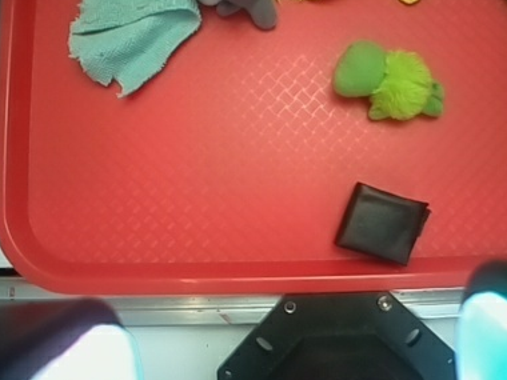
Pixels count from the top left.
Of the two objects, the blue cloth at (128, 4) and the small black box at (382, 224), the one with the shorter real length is the small black box.
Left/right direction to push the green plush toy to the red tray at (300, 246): left.
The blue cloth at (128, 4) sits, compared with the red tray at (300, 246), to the left in the photo.
